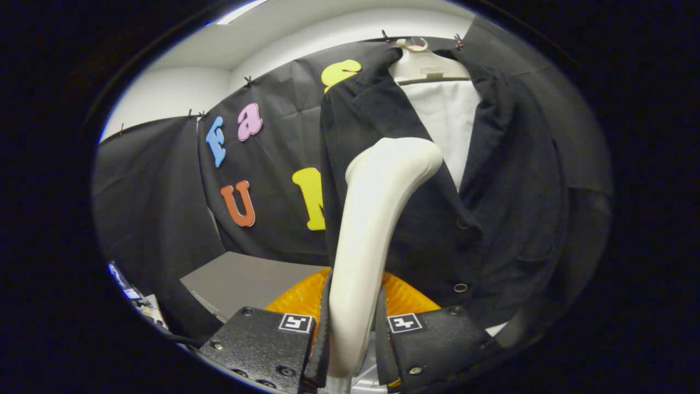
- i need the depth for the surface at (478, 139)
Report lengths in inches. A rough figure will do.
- about 7 in
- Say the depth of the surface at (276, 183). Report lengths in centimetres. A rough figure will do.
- about 77 cm
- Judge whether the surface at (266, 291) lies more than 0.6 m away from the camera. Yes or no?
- no
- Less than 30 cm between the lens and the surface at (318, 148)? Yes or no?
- no
